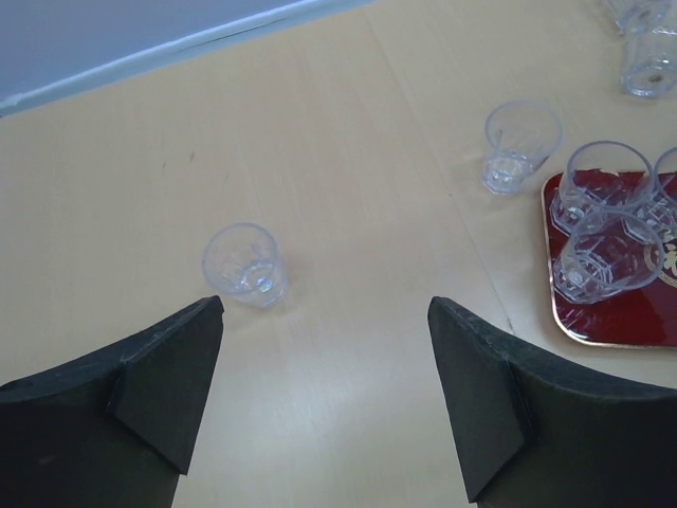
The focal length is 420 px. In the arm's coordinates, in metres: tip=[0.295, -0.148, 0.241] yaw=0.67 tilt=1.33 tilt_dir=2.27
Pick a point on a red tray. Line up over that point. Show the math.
Red tray: pixel (638, 318)
Spot straight below the gripper: (365, 392)
Gap right in the image ≈ 0.234 m
Gap up in the image ≈ 0.053 m
Image right, in the arm's axes = (cos(yaw), sin(yaw)) = (cos(0.67), sin(0.67)) = (0.784, 0.621)
Image up, in the arm's axes = (-sin(yaw), cos(yaw)) = (-0.621, 0.784)
Move = gap right · image right + gap up · image up = 0.234 · (0.784, 0.621) + 0.053 · (-0.621, 0.784) = (0.151, 0.187) m
Goal = tip + move = (0.295, -0.148) + (0.151, 0.187) = (0.446, 0.039) m
Distance to move = √(0.151² + 0.187²) = 0.240 m
Lined up before the move (within 0.02 m)? 0.240 ≥ 0.02, so no
